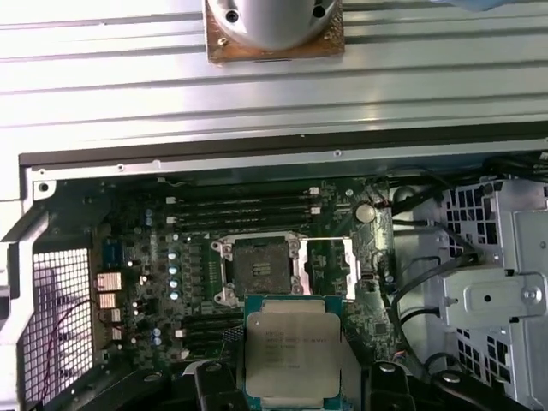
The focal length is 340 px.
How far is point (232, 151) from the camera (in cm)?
21.4
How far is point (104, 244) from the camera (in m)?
0.347
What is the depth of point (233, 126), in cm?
39.0
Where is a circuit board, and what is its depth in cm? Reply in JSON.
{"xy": [320, 230], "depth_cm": 36.2}
